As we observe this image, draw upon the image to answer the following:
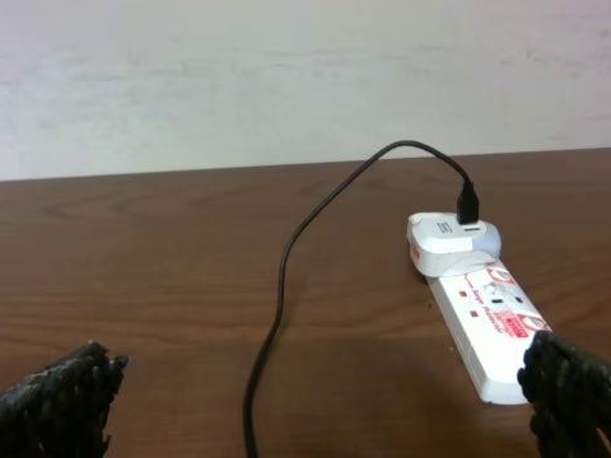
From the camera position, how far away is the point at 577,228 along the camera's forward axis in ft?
1.43

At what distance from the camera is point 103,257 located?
0.43 metres

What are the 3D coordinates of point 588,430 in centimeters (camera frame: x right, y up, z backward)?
(5.6, -4.0, -8.1)

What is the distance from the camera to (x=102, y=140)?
589 millimetres

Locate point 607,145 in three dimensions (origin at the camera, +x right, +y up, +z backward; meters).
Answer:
(0.454, 0.125, -0.613)

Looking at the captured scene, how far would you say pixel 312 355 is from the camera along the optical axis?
30.7 centimetres

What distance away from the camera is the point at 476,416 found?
0.26m

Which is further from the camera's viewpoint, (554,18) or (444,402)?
(554,18)

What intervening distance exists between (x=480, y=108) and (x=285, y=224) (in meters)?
0.34

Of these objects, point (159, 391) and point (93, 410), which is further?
point (159, 391)

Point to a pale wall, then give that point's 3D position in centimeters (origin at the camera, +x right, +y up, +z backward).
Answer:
(284,76), at (-2.8, 20.4, -55.1)

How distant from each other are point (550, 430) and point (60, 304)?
39.7 cm

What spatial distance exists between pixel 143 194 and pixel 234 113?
6.55 inches

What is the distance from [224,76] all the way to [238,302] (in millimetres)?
329

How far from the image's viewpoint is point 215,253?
0.43 meters

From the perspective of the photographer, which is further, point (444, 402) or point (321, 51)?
point (321, 51)

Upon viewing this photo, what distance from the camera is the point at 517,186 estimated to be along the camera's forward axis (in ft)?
1.71

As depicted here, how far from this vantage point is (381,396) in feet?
0.90

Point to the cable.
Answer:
[279, 293]
